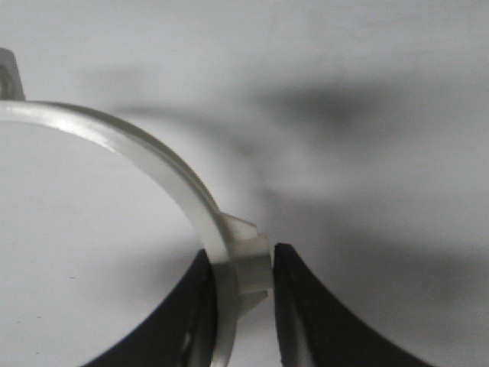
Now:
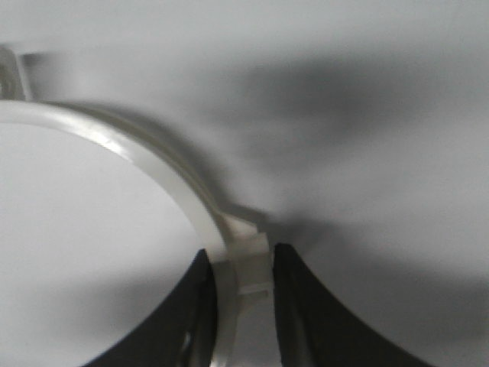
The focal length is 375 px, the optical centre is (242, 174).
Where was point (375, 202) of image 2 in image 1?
[221, 205]
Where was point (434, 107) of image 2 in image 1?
[261, 133]
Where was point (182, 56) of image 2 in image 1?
[71, 93]
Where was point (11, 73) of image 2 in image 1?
moved
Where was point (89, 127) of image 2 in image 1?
moved
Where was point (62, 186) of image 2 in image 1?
out of view
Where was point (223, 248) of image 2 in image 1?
moved
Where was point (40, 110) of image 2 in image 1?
moved
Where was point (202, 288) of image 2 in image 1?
on the gripper
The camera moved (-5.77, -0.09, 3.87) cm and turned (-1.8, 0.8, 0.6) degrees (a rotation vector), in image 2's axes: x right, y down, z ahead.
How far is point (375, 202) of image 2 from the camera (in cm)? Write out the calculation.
Match in image 1: (221, 205)
Lens distortion: small
Corrected for the turn = (221, 205) rotated by (1.8, -0.8, -0.6) degrees = (216, 193)
Disparity in x = 216 − 375 = -159 px
Pixels from centre = 216 − 242 = -26 px
Depth = (focal length × move right − pixels from centre × move ahead) / disparity = (375 × (-5.77) − (-26) × 3.87) / (-159) = (-2163.75 − (-100.62)) / (-159) = -2063.13 / (-159) = 13.0 cm
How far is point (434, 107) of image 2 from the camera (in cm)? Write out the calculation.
Match in image 1: (261, 133)
Lens distortion: small
Corrected for the turn = (261, 133) rotated by (1.8, -0.8, -0.6) degrees = (255, 121)
Disparity in x = 255 − 434 = -179 px
Pixels from centre = 255 − 242 = 13 px
Depth = (focal length × move right − pixels from centre × move ahead) / disparity = (375 × (-5.77) − 13 × 3.87) / (-179) = (-2163.75 − 50.31) / (-179) = -2214.06 / (-179) = 12.4 cm
